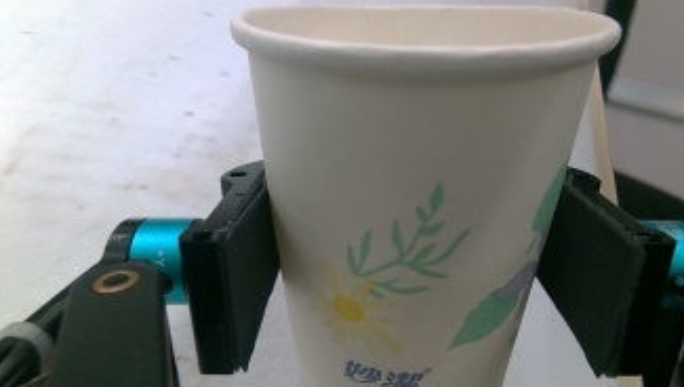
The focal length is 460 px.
i need the depth for the cup at (424, 127)
I need it in cm. 6.0 cm
Checking: how far is the spot at (443, 316) from my camera right now, in cm? 7.6 cm
If I drew a straight line from the cup at (424, 127) to the spot at (165, 38), how long would it be, in cm? 24.4 cm
